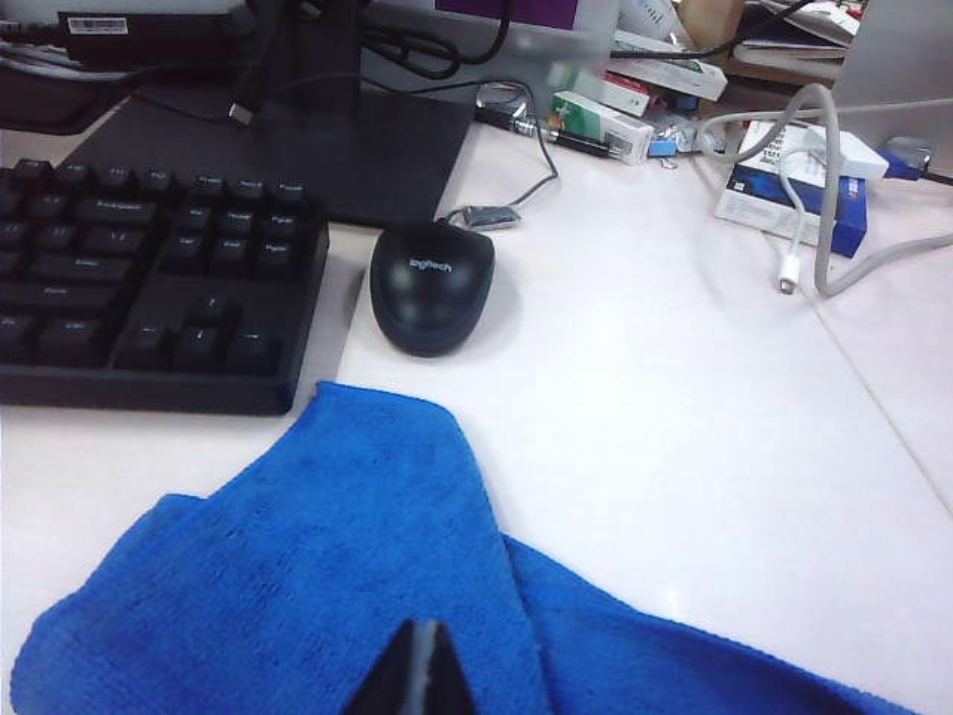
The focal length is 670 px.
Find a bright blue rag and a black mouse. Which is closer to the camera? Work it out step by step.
Bright blue rag: pixel (256, 596), depth ~ 20.2 cm
Black mouse: pixel (432, 268), depth ~ 31.9 cm
Depths: 20.2 < 31.9
Answer: bright blue rag
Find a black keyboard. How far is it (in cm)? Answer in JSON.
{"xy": [160, 291], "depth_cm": 28.8}
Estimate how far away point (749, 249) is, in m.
0.453
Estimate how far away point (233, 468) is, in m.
0.256
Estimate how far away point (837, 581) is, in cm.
25.2
